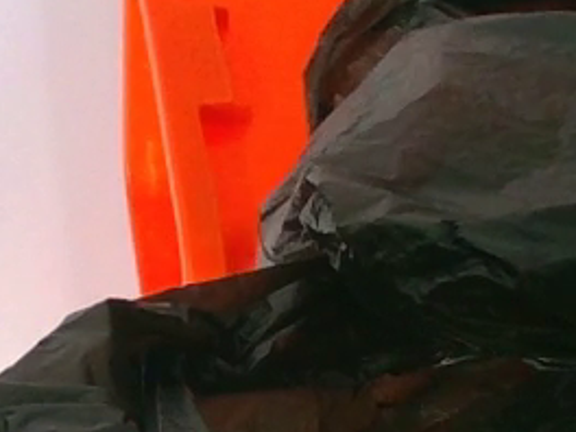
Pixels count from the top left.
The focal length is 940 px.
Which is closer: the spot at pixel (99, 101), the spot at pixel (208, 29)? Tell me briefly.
That would be the spot at pixel (208, 29).
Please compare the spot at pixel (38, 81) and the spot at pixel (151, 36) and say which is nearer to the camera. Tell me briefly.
Going with the spot at pixel (151, 36).
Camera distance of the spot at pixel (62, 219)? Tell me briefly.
Close to 87.9 cm.
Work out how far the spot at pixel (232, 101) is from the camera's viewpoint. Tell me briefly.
The camera is 51.3 cm from the spot at pixel (232, 101).
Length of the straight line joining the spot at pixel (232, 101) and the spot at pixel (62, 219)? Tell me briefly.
approx 41.5 cm
